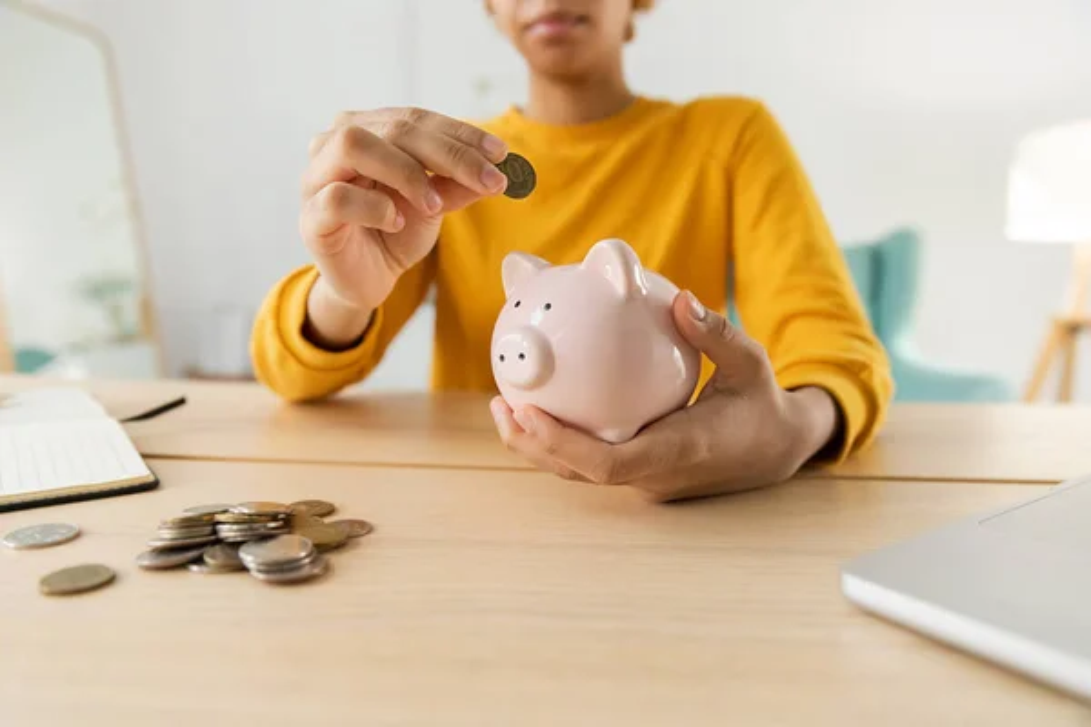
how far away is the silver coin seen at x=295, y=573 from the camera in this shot 431 mm
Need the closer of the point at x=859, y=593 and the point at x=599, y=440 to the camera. the point at x=859, y=593
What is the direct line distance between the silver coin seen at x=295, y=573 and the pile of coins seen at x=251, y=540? 34 mm
